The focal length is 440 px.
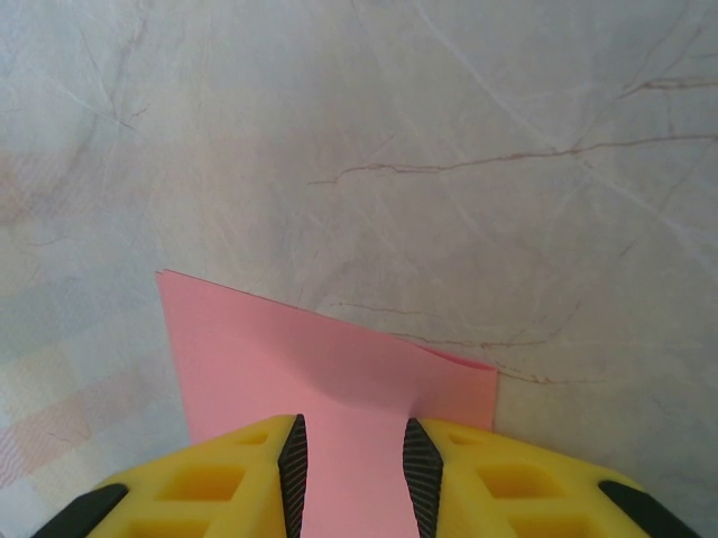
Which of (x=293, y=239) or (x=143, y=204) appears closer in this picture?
(x=293, y=239)

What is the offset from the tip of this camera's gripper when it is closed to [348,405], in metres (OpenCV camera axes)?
(-0.003, -0.004, 0.008)

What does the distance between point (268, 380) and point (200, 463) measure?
1.74 inches

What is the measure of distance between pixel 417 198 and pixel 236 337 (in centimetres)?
6.6

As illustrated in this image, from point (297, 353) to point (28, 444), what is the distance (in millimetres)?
273

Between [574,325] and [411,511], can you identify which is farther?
[411,511]

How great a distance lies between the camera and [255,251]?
10.2cm

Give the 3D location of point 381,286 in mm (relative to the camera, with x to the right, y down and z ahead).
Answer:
(5, 3, 85)

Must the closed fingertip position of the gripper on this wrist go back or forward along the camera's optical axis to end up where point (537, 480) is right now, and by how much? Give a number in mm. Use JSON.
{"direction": "back", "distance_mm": 25}

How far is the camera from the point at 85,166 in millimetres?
133

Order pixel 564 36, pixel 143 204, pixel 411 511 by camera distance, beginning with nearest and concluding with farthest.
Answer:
pixel 564 36 → pixel 411 511 → pixel 143 204

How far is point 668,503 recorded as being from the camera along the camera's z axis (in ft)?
0.222

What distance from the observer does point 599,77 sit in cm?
5.6

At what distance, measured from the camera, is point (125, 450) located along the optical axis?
0.614 ft

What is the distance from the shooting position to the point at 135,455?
0.599ft

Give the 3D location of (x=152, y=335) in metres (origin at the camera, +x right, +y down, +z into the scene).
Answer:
(-0.065, 0.021, 0.142)

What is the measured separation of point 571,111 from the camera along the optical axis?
0.059m

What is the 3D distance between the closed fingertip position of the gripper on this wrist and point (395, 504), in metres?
0.023

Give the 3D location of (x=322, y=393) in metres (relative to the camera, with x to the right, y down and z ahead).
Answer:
(-0.007, 0.029, 0.105)

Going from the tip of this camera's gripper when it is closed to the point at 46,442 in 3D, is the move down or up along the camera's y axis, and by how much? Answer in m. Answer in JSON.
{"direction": "down", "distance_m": 0.064}

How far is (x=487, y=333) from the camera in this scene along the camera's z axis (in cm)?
7.6

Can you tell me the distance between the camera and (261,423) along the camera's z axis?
8.5 cm

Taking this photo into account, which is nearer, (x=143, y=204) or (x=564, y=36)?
(x=564, y=36)

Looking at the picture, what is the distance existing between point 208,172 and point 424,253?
0.057 metres

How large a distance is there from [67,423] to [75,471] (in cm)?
3.8

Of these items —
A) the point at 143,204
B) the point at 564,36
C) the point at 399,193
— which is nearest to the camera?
the point at 564,36
